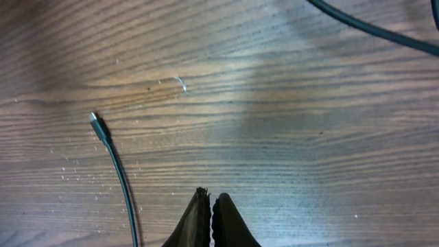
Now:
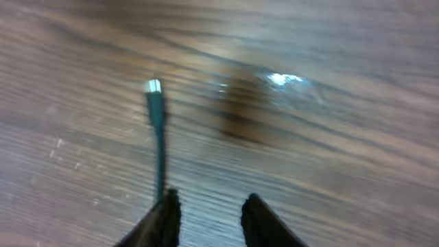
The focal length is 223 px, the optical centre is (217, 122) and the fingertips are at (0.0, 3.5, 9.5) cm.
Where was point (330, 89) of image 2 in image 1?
[186, 78]
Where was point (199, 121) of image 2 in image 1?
[126, 127]
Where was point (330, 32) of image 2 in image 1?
[172, 42]
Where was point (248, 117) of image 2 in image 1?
[151, 114]
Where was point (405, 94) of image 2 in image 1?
[231, 62]
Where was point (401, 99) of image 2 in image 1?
[230, 66]
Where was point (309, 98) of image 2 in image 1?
[179, 88]
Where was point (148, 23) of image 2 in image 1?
[76, 80]
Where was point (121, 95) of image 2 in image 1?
[81, 128]
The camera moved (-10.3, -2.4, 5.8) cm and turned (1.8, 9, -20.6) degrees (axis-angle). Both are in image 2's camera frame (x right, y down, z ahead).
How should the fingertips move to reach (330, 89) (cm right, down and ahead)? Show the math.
In image 1: (186, 78)
Lens distortion: small
With the camera's turn undone = (186, 78) rotated by (-1.8, -9, 20.6) degrees = (167, 69)
Disparity in x = 167 - 330 = -163 px
Pixels from centre = 167 - 217 = -50 px
Depth = (focal length * move right - pixels from centre * move ahead) / disparity = (223 * (-10.3) - (-50) * 5.8) / (-163) = (-2296.9 - (-290)) / (-163) = -2006.9 / (-163) = 12.3 cm
Right of the camera = (x - centre x) * depth / focal length = (330 - 217) * 12.3 / 223 = 6.2 cm
Down from the camera = (y - centre y) * depth / focal length = (89 - 122) * 12.3 / 223 = -1.8 cm
Offset = (right, down, depth) - fingertips = (6.2, -1.8, 12.3) - (0.0, 3.5, 9.5) = (6.2, -5.3, 2.8) cm
Between the fingers? no
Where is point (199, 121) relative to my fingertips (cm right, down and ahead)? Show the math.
In image 1: (126, 127)
Lens distortion: small
With the camera's turn undone = (126, 127) rotated by (-1.8, -9, 20.6) degrees = (86, 93)
Disparity in x = 86 - 199 = -113 px
Pixels from centre = 86 - 217 = -131 px
Depth = (focal length * move right - pixels from centre * move ahead) / disparity = (223 * (-10.3) - (-131) * 5.8) / (-113) = (-2296.9 - (-759.8)) / (-113) = -1537.1 / (-113) = 13.6 cm
Right of the camera = (x - centre x) * depth / focal length = (199 - 217) * 13.6 / 223 = -1.1 cm
Down from the camera = (y - centre y) * depth / focal length = (121 - 122) * 13.6 / 223 = -0.1 cm
Offset = (right, down, depth) - fingertips = (-1.1, -0.1, 13.6) - (0.0, 3.5, 9.5) = (-1.1, -3.6, 4.1) cm
Between the fingers? no
